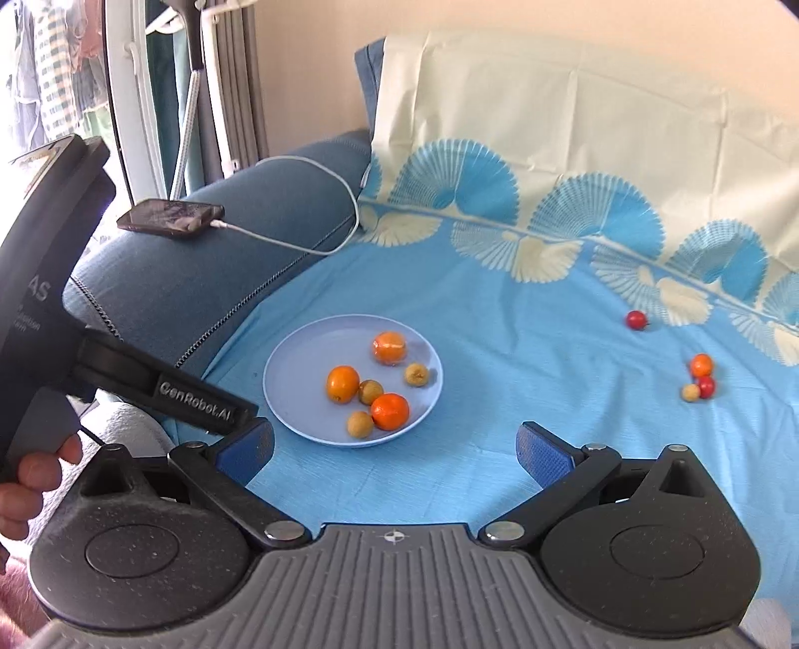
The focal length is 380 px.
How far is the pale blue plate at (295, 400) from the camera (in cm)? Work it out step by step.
Physical span: about 19.6 cm
Opposite edges: (262, 381), (443, 381)
Apparent span = 443 - 262 = 181 px
Distance from the camera = focal length * physical span / apparent span = 380 * 19.6 / 181 = 41.1 cm
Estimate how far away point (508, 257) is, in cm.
60.6
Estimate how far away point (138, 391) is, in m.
0.126
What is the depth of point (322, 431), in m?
0.363
